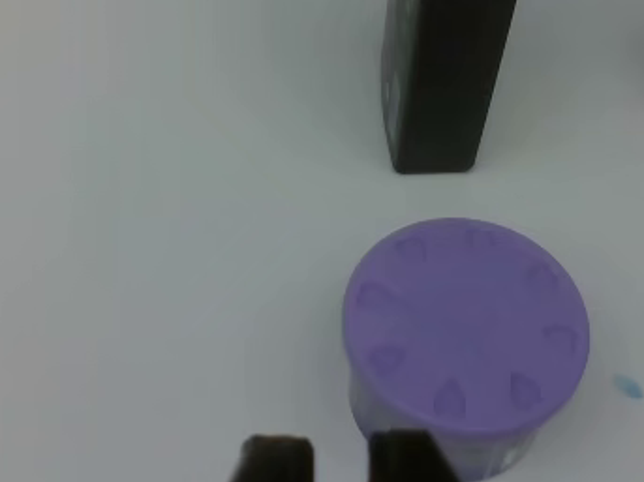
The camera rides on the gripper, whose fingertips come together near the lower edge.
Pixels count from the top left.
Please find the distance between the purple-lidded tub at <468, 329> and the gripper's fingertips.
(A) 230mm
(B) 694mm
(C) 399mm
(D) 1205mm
(A) 230mm
